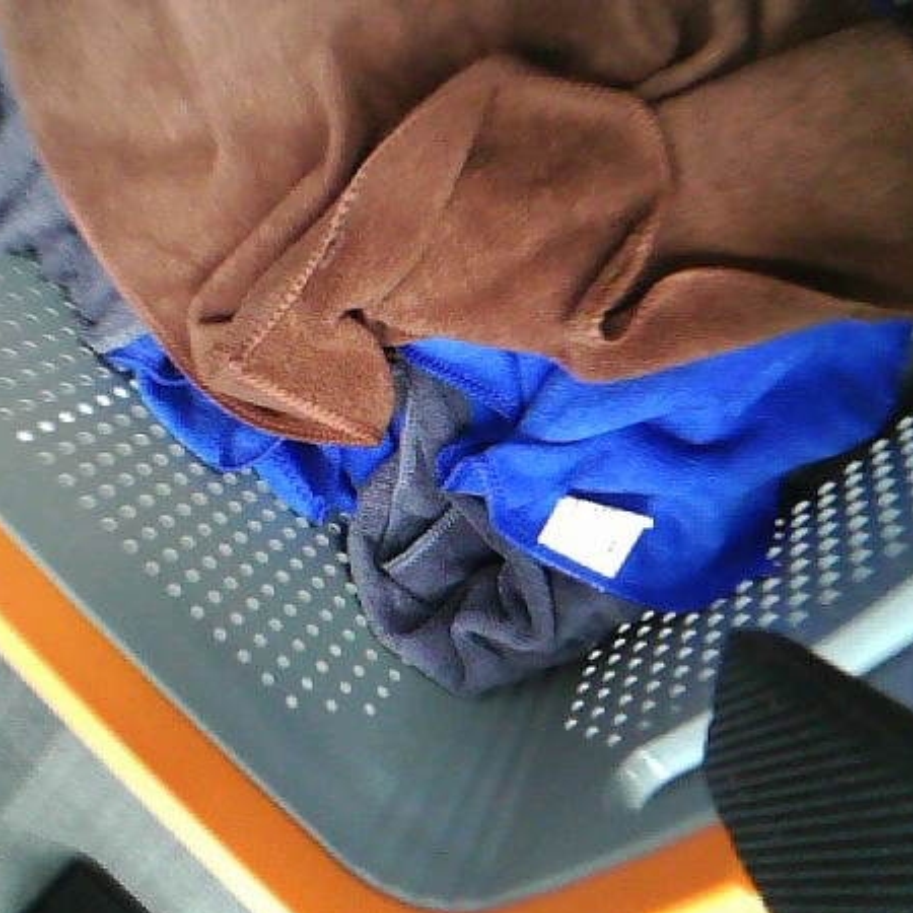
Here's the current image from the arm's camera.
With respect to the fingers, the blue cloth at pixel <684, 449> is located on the right.
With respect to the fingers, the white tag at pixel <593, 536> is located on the right.
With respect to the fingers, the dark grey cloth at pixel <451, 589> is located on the right.
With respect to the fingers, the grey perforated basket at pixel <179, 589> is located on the left.
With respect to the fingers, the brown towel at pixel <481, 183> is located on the right.
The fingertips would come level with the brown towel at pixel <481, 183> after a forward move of 18.7 centimeters.
